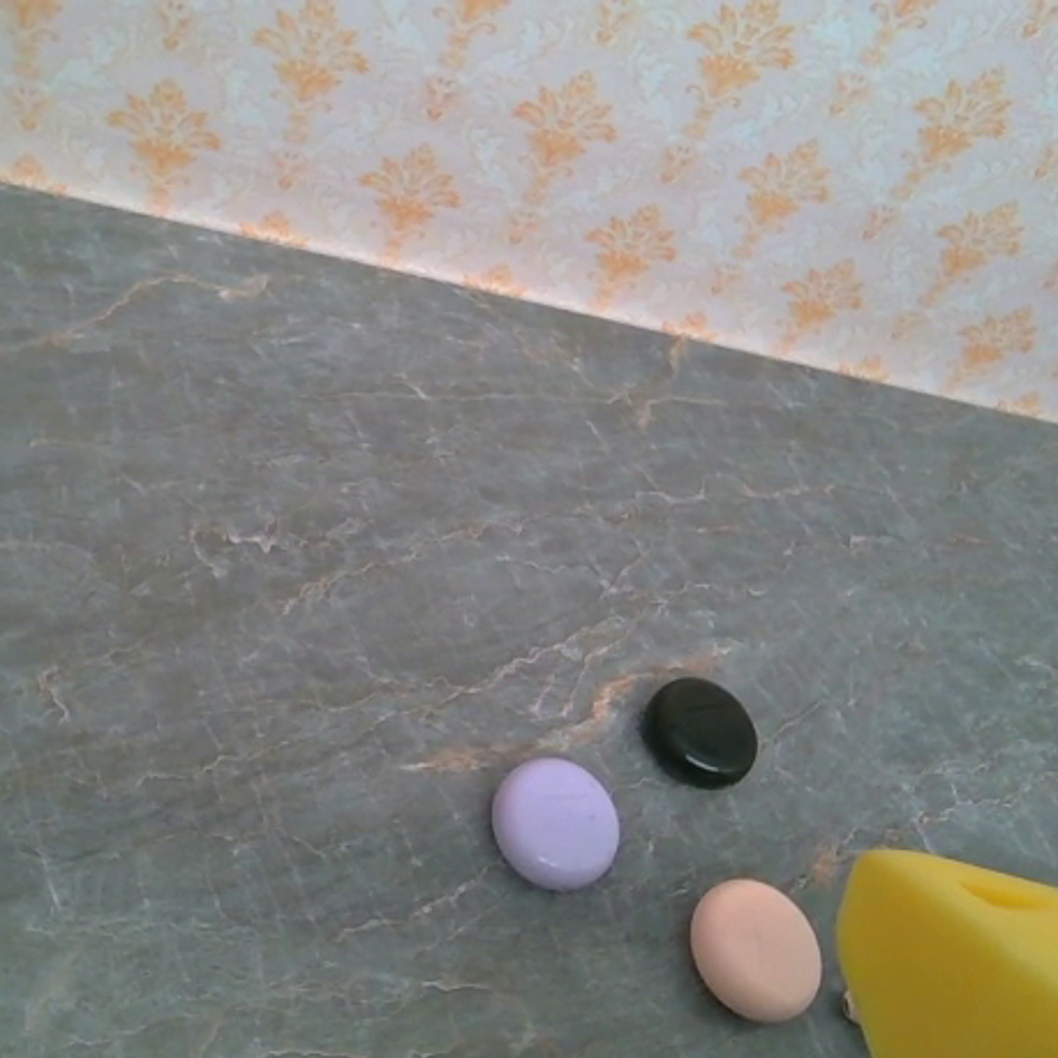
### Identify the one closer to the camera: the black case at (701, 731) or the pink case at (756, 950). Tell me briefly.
The pink case sits closer.

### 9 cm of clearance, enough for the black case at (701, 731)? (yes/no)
yes

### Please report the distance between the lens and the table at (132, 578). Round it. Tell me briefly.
The table sits about 37 cm away.

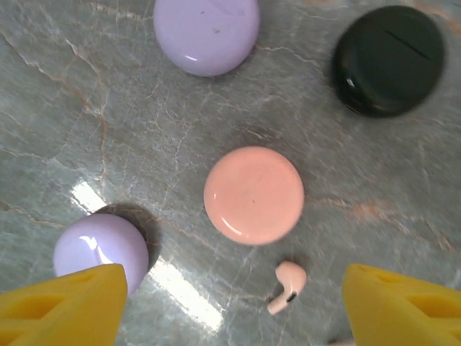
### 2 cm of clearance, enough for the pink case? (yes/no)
no

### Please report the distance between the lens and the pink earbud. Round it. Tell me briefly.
The pink earbud sits about 15 cm away.

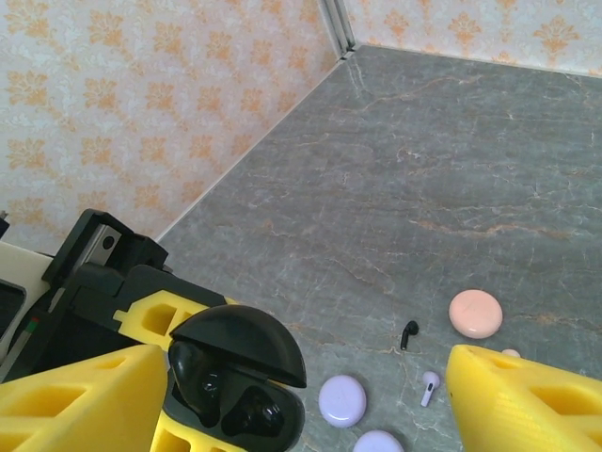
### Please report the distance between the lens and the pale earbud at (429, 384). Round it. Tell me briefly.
The pale earbud at (429, 384) sits about 35 cm away.

